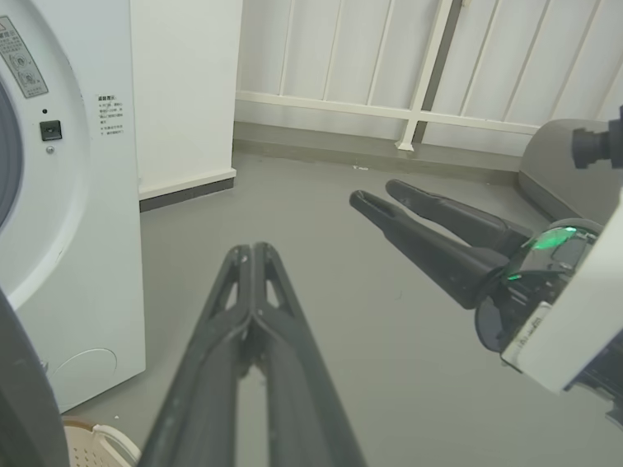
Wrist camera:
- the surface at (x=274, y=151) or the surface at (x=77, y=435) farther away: the surface at (x=274, y=151)
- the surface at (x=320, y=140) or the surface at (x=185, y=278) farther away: the surface at (x=320, y=140)
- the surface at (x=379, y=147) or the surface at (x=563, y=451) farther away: the surface at (x=379, y=147)
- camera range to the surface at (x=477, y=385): 86 cm
